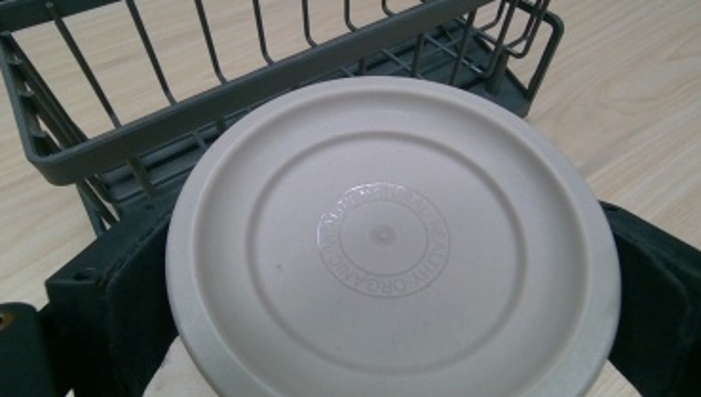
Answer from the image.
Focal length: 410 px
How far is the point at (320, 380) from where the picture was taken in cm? About 6.5 centimetres.
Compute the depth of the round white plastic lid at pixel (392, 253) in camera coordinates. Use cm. About 7.9 centimetres.
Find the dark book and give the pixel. No dark book in this image.
